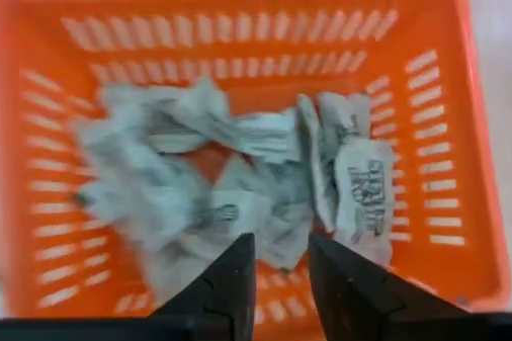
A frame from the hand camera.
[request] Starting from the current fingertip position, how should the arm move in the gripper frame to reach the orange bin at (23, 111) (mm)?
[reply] left by 77, then up by 43, then forward by 1
